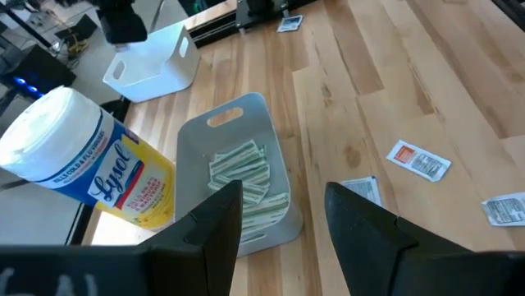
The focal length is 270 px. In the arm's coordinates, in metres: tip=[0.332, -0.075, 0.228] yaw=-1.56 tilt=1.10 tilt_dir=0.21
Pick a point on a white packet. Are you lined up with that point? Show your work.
White packet: at (413, 157)
Spot straight below the gripper: below the image
Error right in the image: about 0.104 m
Error up in the image: about 0.145 m
Image right, in the arm's axes = (cos(yaw), sin(yaw)) = (cos(-1.56), sin(-1.56)) = (0.011, -1.000)
Image up, in the arm's axes = (-sin(yaw), cos(yaw)) = (1.000, 0.011)
Move = error right * image right + error up * image up = 0.104 * (0.011, -1.000) + 0.145 * (1.000, 0.011) = (0.146, -0.102) m
New position = tip + move = (0.332, -0.075) + (0.146, -0.102) = (0.478, -0.177) m
Distance to move = sqrt(0.146^2 + (-0.102)^2) = 0.178 m
Lined up (within 0.02 m)? 0.178 >= 0.02, so no
